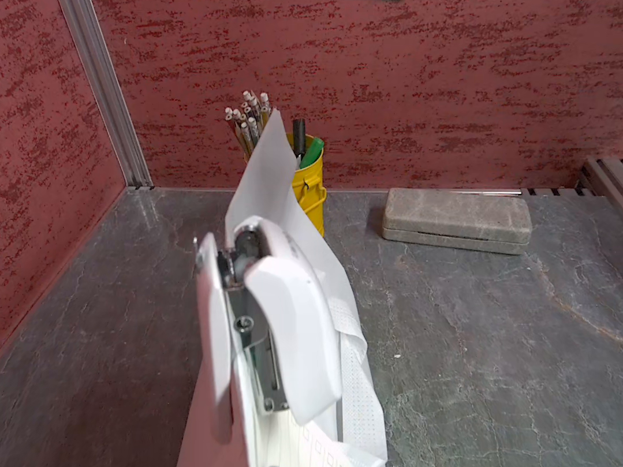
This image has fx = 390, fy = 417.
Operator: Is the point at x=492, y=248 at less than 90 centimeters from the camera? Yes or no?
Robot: yes
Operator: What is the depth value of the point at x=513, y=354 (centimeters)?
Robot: 39.4 centimeters
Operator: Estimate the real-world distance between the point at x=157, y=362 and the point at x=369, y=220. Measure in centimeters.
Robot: 33.0 centimeters
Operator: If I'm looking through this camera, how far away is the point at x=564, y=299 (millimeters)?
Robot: 445 millimeters
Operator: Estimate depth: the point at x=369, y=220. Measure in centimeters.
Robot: 56.1 centimeters
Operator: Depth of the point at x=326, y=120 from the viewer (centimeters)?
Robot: 63.8 centimeters
